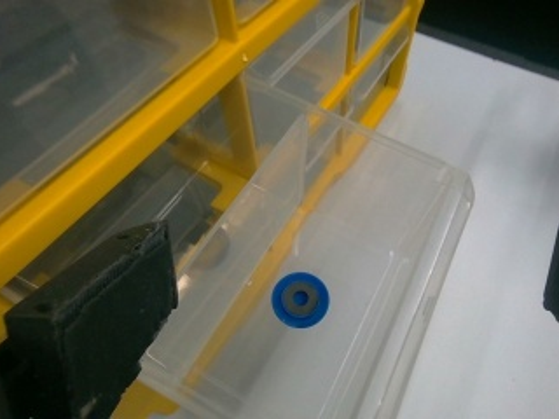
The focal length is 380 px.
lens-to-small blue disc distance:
0.20 m
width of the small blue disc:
0.03 m
